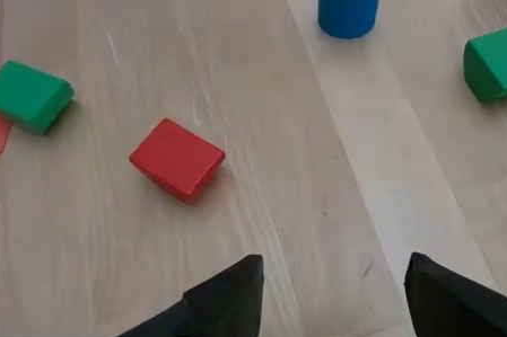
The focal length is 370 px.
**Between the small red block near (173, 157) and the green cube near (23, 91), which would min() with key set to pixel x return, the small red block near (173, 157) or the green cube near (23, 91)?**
The green cube.

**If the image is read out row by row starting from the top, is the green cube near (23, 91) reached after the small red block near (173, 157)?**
No.

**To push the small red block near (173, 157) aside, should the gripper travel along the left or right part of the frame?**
Left.

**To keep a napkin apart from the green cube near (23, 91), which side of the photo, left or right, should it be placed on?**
Right.

